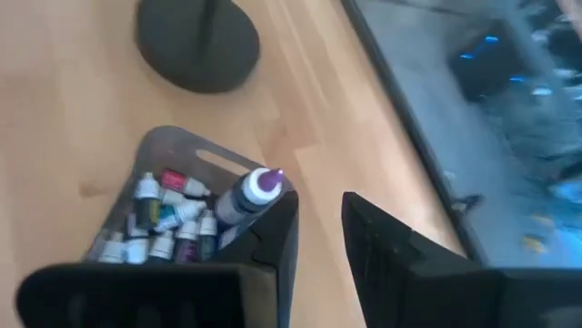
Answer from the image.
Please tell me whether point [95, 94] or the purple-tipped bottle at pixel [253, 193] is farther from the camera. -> Point [95, 94].
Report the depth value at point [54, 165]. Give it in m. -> 0.253 m.
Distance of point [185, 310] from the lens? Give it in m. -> 0.037 m.
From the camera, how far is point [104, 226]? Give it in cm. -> 25.4 cm.
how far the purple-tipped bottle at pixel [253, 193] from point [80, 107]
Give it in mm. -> 194 mm.
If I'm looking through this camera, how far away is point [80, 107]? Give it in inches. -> 11.1 in.
